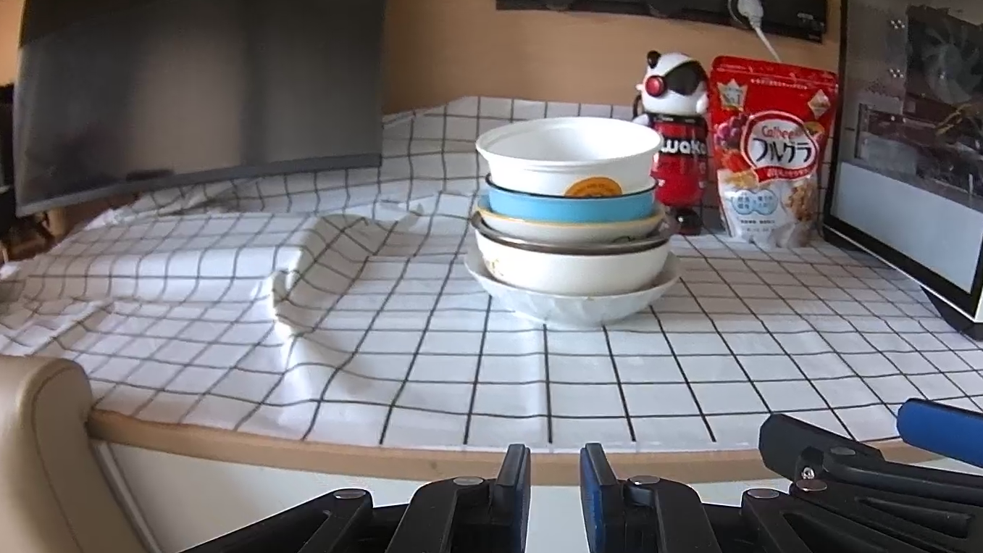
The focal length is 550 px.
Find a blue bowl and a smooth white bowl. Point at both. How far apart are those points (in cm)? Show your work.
Blue bowl: pixel (514, 204), depth ≈ 40.2 cm
Smooth white bowl: pixel (519, 165), depth ≈ 38.2 cm
Gap in the image plane ≈ 2.5 cm
Depth gap = 40.2 − 38.2 = 2.0 cm
Total distance = √(gap in the image plane² + depth gap²) = √(2.5² + 2.0²) = 3.2 cm
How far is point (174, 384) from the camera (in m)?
0.337
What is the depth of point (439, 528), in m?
0.082
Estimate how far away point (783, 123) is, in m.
0.661
